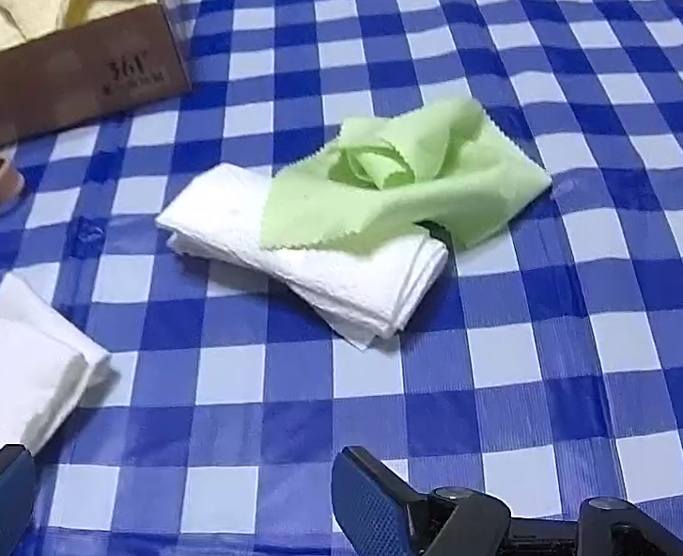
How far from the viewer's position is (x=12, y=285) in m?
0.301

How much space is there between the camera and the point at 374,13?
0.442 metres

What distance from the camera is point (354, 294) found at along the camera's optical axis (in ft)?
0.905

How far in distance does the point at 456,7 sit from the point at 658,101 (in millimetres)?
147

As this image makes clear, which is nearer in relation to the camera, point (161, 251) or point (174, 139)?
point (161, 251)

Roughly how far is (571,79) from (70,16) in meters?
0.295

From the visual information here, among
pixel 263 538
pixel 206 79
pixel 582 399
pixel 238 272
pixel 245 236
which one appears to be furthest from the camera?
pixel 206 79

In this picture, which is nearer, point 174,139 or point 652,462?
point 652,462

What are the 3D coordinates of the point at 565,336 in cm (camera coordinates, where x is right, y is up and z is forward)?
(9.4, -2.3, 28.1)

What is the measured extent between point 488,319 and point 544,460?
6.6 cm

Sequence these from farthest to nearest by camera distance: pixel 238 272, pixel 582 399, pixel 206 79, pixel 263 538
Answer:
pixel 206 79
pixel 238 272
pixel 582 399
pixel 263 538

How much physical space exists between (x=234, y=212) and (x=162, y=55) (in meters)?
0.139

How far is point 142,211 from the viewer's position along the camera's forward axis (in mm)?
346

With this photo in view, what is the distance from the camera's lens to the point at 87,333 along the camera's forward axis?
0.992ft

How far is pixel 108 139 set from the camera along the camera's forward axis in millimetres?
388

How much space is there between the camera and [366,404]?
0.270m

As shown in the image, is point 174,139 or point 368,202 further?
point 174,139

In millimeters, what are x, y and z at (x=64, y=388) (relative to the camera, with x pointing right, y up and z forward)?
(-108, -44, 260)

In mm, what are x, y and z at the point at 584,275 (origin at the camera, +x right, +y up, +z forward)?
(108, 2, 297)

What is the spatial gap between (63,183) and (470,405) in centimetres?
24.9

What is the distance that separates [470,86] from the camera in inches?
15.06

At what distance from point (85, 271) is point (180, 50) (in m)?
0.151

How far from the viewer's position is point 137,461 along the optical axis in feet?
0.857
